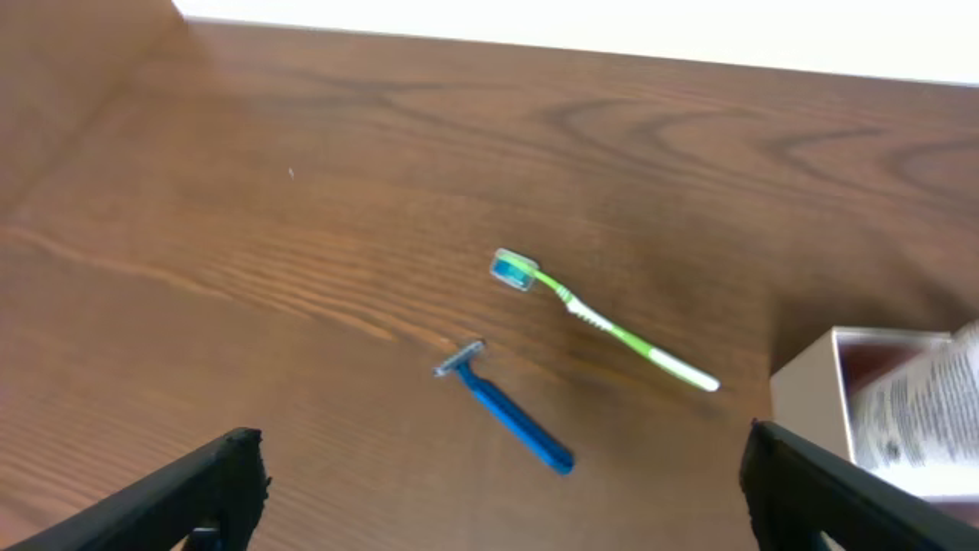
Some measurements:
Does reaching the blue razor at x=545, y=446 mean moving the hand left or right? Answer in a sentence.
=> The lateral correction needed for the blue razor at x=545, y=446 is to the right.
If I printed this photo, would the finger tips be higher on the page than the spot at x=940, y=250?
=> No.
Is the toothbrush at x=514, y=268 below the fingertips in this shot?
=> No.
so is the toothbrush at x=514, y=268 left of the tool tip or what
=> no
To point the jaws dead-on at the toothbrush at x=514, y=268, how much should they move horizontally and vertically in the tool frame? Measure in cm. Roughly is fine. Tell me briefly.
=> Move the gripper 2 cm right and 10 cm down.
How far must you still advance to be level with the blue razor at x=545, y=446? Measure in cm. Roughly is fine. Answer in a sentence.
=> The axial distance from the jaws to the blue razor at x=545, y=446 is 18 cm.
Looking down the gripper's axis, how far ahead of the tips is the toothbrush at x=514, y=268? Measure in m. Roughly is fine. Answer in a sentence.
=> Measured along the approach axis, the fingertips are short of the toothbrush at x=514, y=268 by 0.29 m.
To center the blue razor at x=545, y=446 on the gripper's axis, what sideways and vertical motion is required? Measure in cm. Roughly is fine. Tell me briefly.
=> The gripper should go 3 cm right and 18 cm down.
